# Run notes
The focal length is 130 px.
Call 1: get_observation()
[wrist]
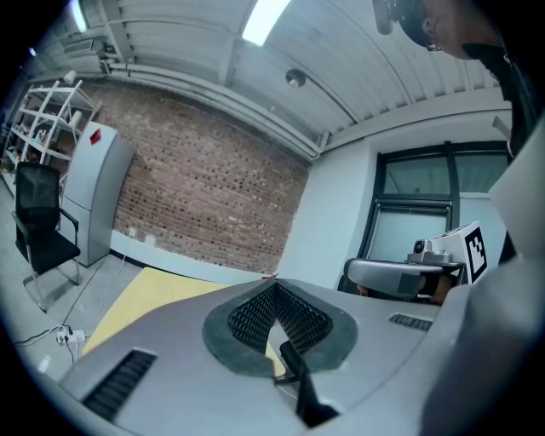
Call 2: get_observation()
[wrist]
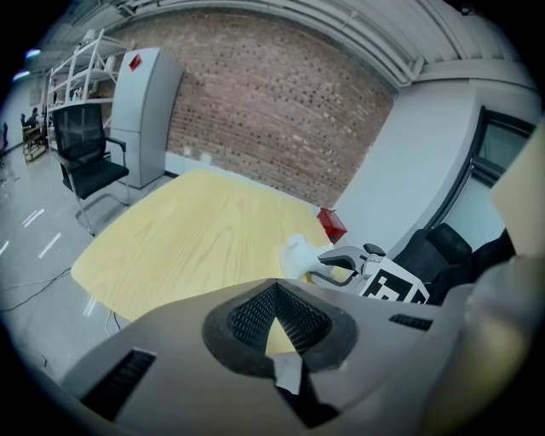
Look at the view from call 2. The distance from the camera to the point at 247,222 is 1.2 feet.
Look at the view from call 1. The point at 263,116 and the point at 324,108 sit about 2.6 feet from each other.
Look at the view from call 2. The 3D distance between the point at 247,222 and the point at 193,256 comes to 0.6 feet.
